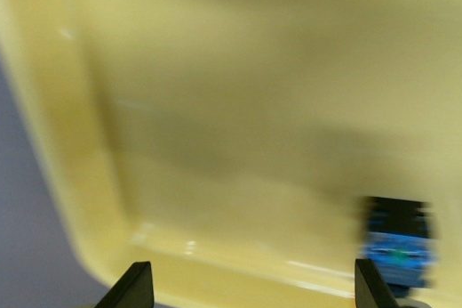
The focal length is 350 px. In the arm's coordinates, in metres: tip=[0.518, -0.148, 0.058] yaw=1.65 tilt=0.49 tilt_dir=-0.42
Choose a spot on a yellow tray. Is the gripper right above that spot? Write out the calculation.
Yellow tray: at (219, 83)
Where the gripper would land: (282, 186)
Error right in the picture ≈ -0.034 m
Error up in the picture ≈ 0.066 m
Picture right, in the arm's axes = (cos(yaw), sin(yaw)) = (cos(1.65), sin(1.65)) = (-0.079, 0.997)
Picture up, in the arm's axes = (-sin(yaw), cos(yaw)) = (-0.997, -0.079)
Move = error right × picture right + error up × picture up = -0.034 × (-0.079, 0.997) + 0.066 × (-0.997, -0.079) = (-0.063, -0.039) m
New position = tip + move = (0.518, -0.148) + (-0.063, -0.039) = (0.455, -0.187) m
Length of the move = √((-0.063)² + (-0.039)²) = 0.074 m
Lined up (within 0.02 m)? 0.074 ≥ 0.02, so no
